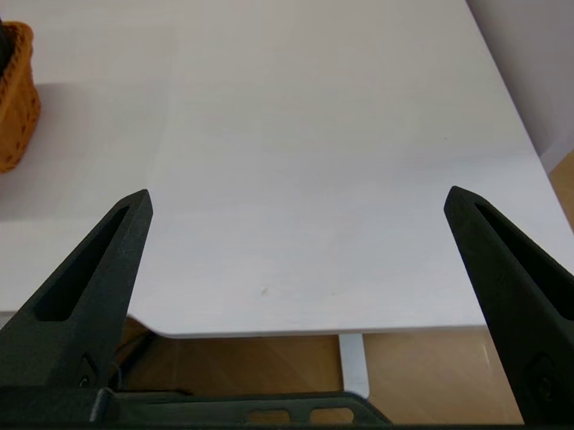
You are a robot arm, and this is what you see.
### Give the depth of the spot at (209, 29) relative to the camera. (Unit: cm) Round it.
57

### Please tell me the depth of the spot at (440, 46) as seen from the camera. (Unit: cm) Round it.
52

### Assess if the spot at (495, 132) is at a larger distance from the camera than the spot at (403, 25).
nope

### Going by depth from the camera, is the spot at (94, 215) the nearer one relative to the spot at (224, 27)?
yep

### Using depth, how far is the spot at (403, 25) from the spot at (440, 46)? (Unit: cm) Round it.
7

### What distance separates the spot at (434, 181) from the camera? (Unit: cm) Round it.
39

